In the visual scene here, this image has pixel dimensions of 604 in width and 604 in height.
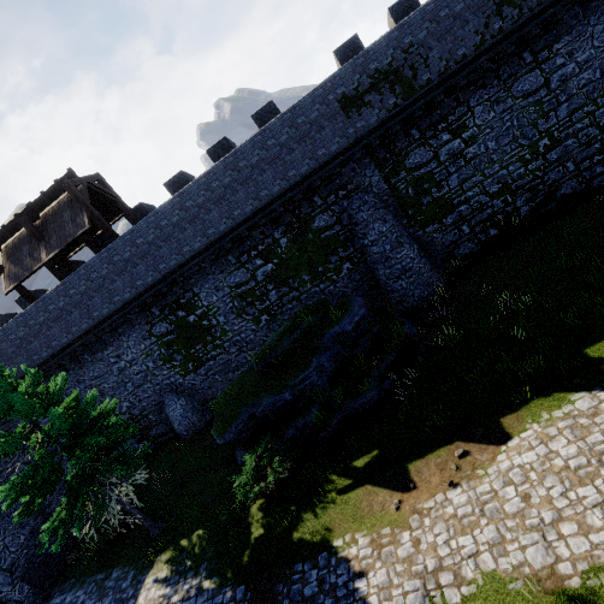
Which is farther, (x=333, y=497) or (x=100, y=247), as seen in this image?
(x=100, y=247)

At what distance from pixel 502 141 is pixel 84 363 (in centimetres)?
2348

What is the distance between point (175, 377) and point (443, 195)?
16777 millimetres

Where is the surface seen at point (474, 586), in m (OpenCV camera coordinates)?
(3.61, 5.92, 8.12)

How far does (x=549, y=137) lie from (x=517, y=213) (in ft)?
10.8

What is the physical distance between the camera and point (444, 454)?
1105cm

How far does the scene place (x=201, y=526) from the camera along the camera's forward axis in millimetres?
14620

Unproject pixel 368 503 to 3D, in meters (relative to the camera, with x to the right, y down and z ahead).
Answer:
(1.95, 5.85, 11.33)

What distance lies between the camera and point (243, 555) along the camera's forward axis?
40.3 feet

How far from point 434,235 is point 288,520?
43.8ft

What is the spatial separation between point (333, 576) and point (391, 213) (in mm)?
13568

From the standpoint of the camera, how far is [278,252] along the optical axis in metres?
18.5

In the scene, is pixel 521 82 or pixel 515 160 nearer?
pixel 521 82

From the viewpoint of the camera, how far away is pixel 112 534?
56.6 feet

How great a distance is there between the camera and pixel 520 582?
765cm

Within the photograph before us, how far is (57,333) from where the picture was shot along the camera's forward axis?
20.0m

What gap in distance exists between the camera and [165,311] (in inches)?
784

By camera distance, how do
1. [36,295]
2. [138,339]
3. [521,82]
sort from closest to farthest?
1. [521,82]
2. [138,339]
3. [36,295]

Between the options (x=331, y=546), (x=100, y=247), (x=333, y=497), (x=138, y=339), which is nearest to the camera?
(x=331, y=546)

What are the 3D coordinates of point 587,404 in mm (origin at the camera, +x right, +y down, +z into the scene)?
(7108, 2540, 9510)

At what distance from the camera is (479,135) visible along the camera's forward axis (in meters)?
16.1

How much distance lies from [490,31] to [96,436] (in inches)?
804

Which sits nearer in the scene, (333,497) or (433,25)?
(333,497)
